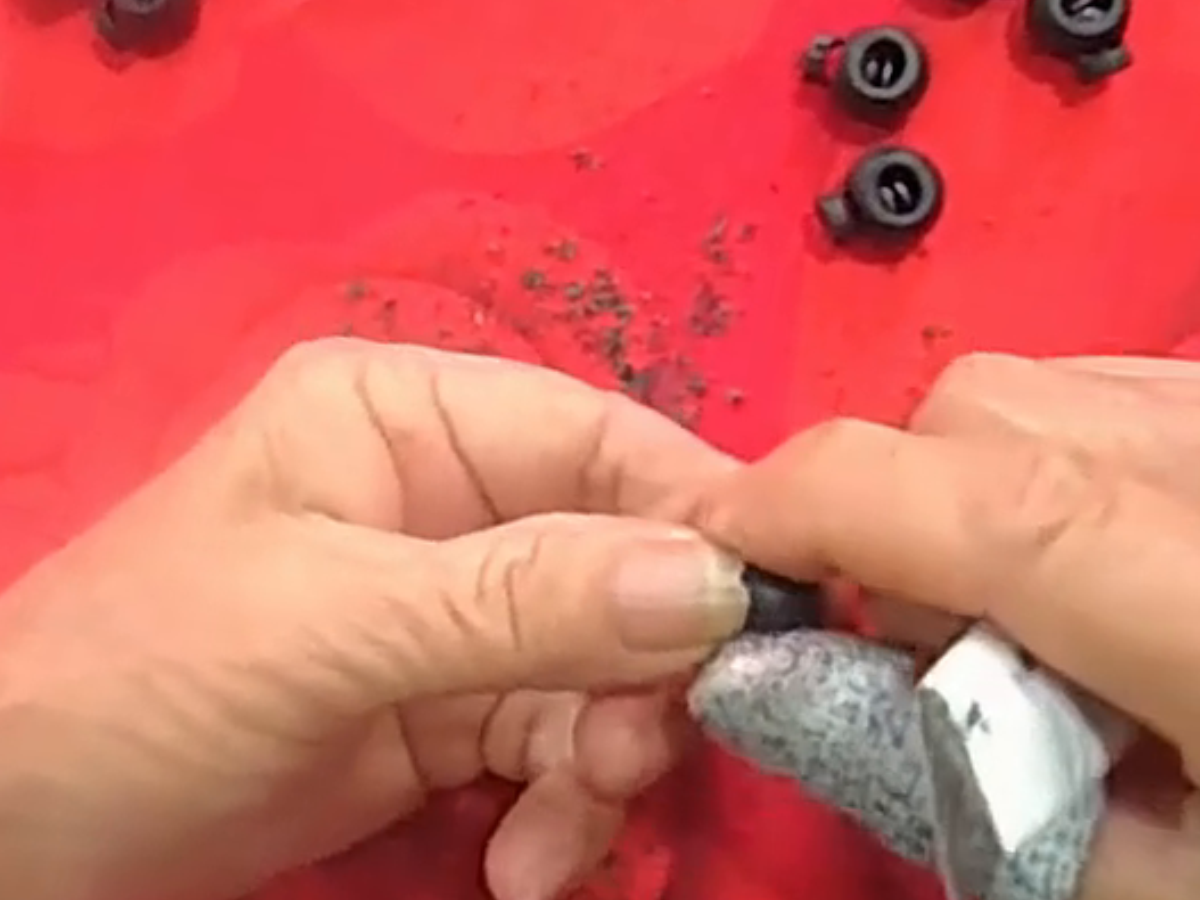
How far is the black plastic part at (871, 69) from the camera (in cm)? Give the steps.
Edge pixels: (800, 74), (929, 74)
True size: about 2.1 cm
Apparent size = 929 - 800 = 129 px
Focal length: about 1460 px
Depth = focal length * true size / apparent size = 1460 * 2.1 / 129 = 23.8 cm
